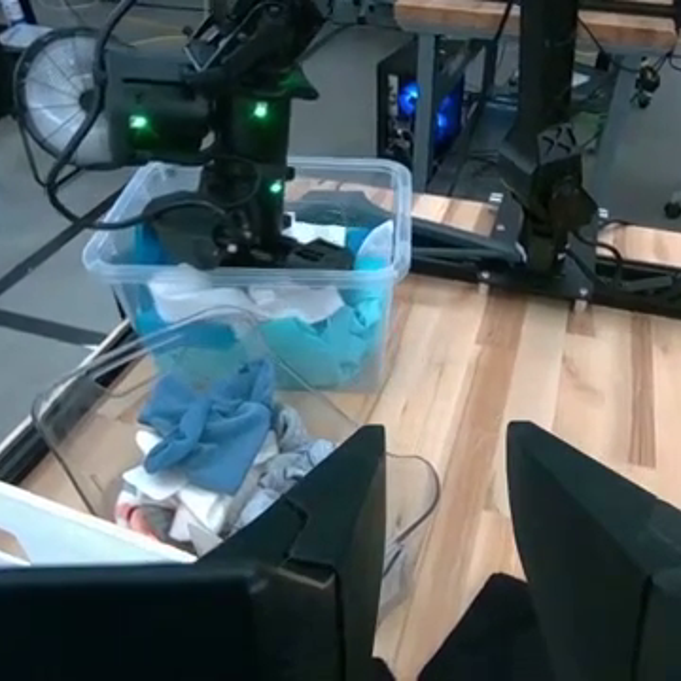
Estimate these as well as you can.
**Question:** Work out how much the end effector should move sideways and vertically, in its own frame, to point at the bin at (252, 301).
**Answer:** left 0.132 m, down 0.084 m

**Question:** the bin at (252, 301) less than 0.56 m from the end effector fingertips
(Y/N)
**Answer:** Y

